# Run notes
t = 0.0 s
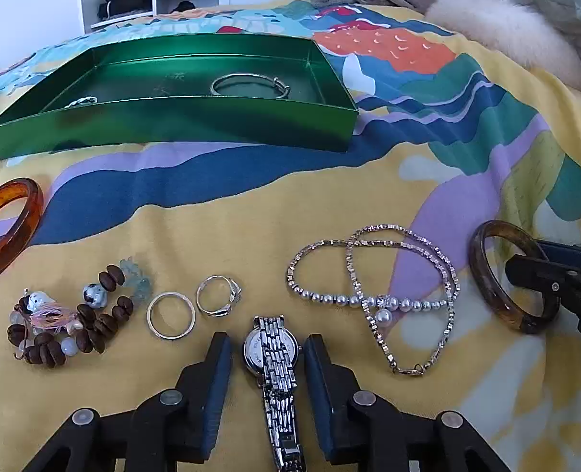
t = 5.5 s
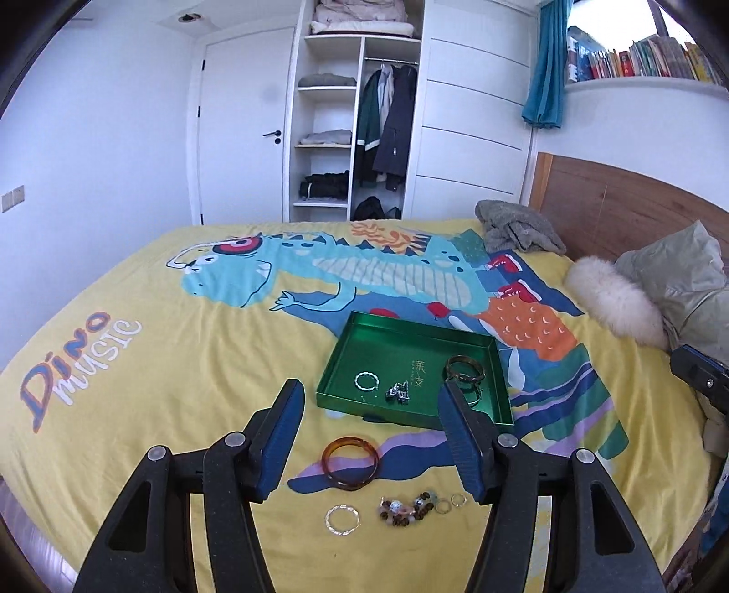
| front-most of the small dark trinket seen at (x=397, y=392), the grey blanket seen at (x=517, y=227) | The small dark trinket |
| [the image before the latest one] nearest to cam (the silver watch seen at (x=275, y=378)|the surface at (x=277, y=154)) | The silver watch seen at (x=275, y=378) |
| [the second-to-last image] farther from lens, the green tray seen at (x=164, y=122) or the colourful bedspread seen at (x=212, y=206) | The green tray |
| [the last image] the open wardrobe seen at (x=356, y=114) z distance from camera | 133.4 cm |
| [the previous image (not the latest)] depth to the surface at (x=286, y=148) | 19.0 cm |
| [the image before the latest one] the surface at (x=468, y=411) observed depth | 9.1 cm |
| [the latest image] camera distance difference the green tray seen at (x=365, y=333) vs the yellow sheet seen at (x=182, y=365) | 13.4 cm |
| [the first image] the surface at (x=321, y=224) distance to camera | 14.8 cm |
